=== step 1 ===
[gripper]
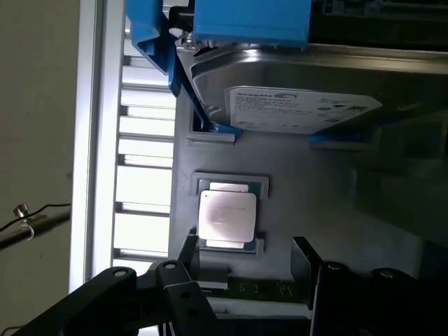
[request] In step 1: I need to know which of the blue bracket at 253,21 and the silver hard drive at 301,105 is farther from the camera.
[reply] the silver hard drive
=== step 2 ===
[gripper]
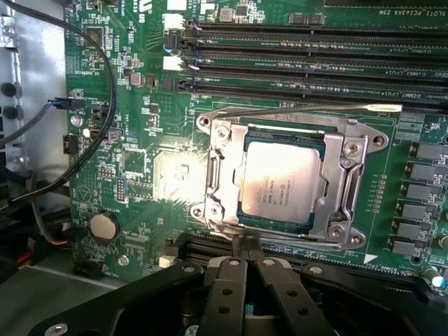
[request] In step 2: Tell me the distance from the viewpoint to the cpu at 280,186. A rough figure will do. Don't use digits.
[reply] fifteen centimetres
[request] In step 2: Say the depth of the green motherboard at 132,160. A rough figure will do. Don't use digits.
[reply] eighteen centimetres
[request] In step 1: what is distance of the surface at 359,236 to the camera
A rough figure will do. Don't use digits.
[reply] twenty-one centimetres
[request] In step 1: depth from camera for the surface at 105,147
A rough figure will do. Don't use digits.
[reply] twenty-two centimetres
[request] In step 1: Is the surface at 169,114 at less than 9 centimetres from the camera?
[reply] no
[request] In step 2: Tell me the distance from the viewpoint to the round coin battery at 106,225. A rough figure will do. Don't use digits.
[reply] nineteen centimetres
